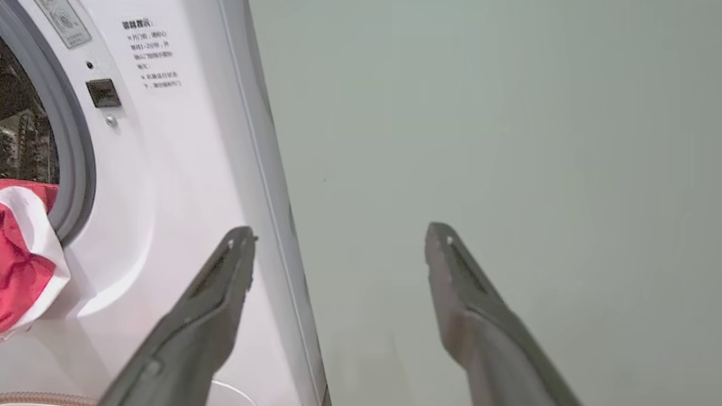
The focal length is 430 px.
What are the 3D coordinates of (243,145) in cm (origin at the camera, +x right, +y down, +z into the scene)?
(-9.2, -4.4, 32.3)

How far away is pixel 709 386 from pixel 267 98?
49.3 cm

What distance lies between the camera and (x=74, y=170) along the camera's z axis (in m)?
0.36

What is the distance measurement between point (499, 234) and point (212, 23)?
0.868ft

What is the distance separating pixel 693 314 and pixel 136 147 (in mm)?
492

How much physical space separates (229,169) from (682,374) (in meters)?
0.46

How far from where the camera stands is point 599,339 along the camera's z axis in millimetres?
403

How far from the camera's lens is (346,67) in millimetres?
275

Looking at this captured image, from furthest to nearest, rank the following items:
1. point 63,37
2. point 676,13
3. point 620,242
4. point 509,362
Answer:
1. point 620,242
2. point 63,37
3. point 676,13
4. point 509,362

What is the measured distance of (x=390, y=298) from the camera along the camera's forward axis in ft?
1.30

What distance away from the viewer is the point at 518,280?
37.0 centimetres

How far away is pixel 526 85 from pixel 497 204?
94 mm

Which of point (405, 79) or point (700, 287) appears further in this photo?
point (700, 287)

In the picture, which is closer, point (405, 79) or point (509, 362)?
point (509, 362)

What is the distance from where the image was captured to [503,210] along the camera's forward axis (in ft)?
1.08

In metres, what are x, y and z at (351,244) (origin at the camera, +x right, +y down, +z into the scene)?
(-0.010, 0.036, 0.364)

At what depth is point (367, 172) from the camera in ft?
1.05

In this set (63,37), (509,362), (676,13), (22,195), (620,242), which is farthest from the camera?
(22,195)

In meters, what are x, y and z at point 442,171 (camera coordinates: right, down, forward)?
(0.059, -0.022, 0.315)

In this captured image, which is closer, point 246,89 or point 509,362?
point 509,362

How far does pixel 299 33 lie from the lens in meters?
0.26

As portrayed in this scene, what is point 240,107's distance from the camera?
12.09 inches

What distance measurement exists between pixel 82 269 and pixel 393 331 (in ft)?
1.11
